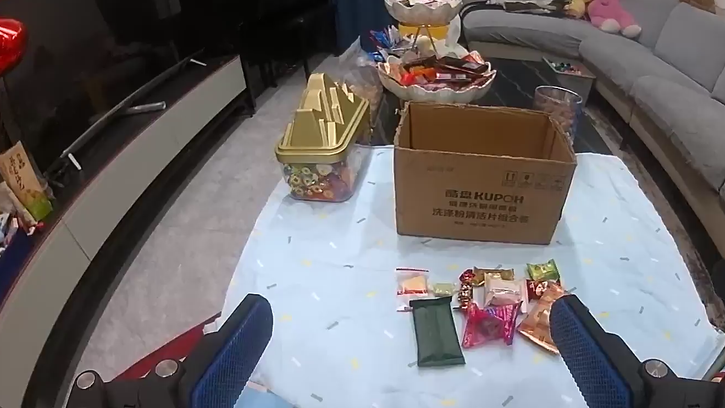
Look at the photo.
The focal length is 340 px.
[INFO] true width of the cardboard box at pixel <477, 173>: 23.0 centimetres.
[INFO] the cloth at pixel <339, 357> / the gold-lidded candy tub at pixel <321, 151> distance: 30.4 centimetres.
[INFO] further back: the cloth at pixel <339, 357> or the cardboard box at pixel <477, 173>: The cardboard box.
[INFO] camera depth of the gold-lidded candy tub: 50.8 centimetres.
